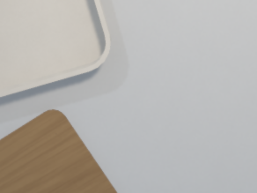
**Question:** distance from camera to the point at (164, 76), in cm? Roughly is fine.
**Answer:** 39 cm

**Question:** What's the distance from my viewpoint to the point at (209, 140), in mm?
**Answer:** 398 mm

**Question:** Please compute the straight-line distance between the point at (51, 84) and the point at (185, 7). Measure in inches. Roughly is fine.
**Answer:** 4 in

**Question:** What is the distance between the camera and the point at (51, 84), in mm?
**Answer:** 389 mm

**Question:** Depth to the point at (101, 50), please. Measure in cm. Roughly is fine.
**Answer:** 38 cm

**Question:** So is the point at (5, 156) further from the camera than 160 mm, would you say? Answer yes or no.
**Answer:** yes

